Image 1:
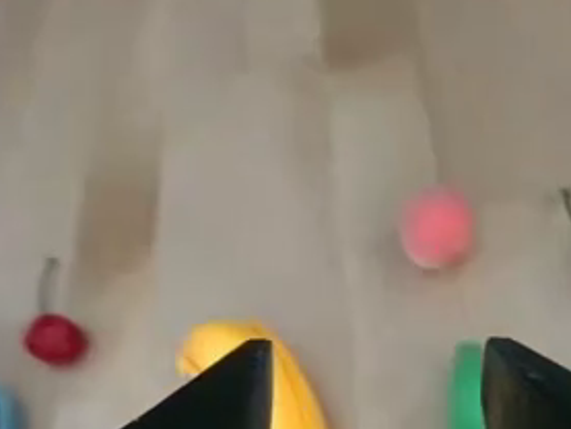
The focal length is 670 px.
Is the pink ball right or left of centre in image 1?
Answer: Right
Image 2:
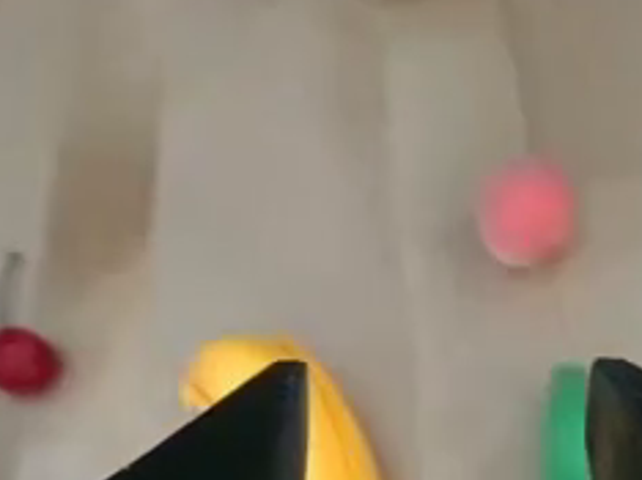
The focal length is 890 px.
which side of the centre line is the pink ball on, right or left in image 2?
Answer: Right
